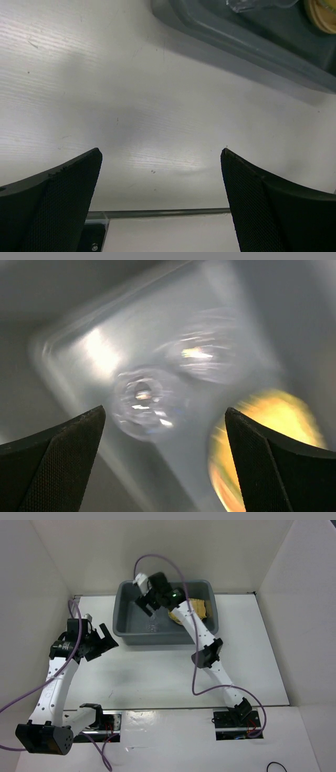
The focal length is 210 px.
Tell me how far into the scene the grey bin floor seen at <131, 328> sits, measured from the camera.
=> roughly 331 millimeters
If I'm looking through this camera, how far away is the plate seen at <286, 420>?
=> roughly 361 millimeters
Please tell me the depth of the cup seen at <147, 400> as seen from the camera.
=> roughly 339 millimeters
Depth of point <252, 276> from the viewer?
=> roughly 290 millimeters
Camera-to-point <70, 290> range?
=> roughly 242 millimeters
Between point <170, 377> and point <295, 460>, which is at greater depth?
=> point <170, 377>
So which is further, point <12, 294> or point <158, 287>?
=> point <158, 287>
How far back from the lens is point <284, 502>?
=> roughly 72 millimeters
